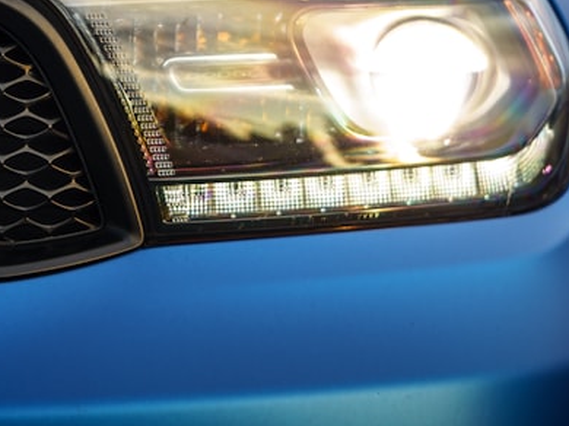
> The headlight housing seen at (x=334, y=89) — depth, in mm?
about 1790 mm
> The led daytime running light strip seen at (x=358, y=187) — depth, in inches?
about 69.5 in
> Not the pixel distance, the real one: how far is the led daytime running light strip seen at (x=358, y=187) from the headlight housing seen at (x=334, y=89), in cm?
about 8.6 cm
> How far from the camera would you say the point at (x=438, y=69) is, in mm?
about 1800 mm
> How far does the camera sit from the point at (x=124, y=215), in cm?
about 172.8 cm
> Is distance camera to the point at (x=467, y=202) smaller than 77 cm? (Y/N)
N
